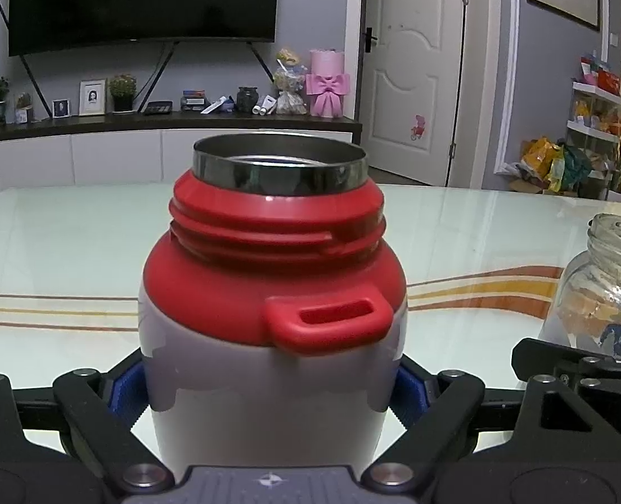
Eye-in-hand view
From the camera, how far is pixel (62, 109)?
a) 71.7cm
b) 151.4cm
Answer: b
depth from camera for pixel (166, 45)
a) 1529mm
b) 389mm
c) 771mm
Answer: a
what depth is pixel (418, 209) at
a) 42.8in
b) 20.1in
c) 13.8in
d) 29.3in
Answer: b
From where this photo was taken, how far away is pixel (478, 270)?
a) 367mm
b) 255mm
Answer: a
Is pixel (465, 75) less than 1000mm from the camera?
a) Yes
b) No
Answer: b
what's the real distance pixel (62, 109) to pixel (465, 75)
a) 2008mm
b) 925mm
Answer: a
